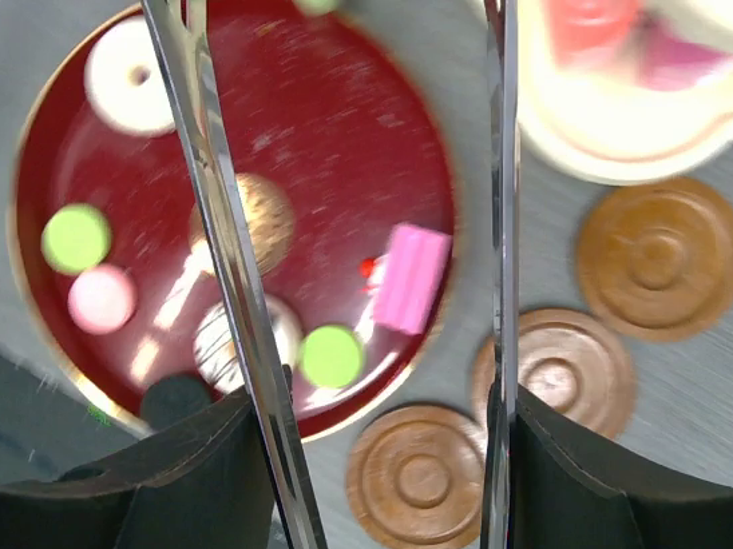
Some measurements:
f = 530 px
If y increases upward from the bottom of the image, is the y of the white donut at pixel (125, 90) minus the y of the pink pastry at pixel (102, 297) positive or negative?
Positive
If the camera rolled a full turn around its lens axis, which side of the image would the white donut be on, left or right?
Left
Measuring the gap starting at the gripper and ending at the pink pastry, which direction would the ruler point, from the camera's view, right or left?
Left
